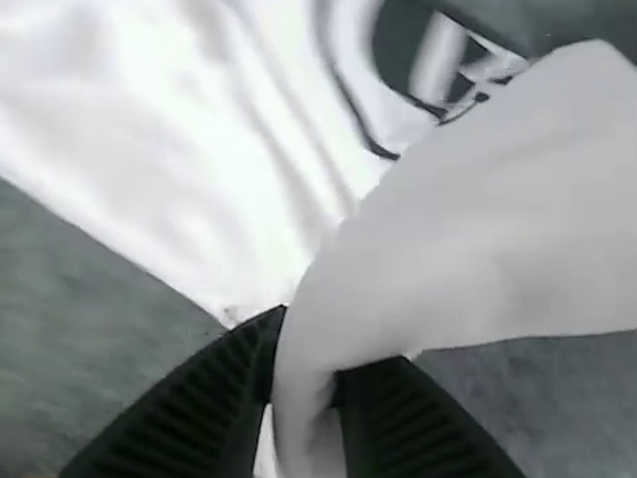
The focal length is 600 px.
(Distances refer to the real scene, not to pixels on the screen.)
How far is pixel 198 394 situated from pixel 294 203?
0.399 ft

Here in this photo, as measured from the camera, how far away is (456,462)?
89 millimetres

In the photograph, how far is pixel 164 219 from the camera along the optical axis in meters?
0.22

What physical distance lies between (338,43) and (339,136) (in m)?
0.03

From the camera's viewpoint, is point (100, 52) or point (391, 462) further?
point (100, 52)

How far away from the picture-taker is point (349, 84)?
0.20m

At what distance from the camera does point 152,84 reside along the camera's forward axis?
0.20 m

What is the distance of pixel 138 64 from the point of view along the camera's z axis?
201 mm

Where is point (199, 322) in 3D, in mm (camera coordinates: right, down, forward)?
(-47, 33, 241)

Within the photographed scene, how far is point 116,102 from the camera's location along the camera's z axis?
0.678 ft

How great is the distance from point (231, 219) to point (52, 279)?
0.243ft

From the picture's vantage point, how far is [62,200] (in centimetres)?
21.8

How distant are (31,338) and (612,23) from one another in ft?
0.80

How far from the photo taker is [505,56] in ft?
0.67

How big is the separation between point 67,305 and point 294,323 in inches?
5.58

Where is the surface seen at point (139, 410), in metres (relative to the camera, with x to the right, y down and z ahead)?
(-0.028, 0.027, 0.096)

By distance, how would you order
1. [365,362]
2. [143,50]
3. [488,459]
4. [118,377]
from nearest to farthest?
[488,459] < [365,362] < [143,50] < [118,377]

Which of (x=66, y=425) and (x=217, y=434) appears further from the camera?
(x=66, y=425)

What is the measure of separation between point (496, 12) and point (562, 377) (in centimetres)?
14.8

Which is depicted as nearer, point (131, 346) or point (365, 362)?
point (365, 362)

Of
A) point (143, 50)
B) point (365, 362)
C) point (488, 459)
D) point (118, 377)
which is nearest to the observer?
point (488, 459)

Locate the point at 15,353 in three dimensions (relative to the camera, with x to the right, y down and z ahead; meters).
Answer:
(-0.121, 0.045, 0.246)

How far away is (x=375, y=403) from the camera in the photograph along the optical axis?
10.4cm
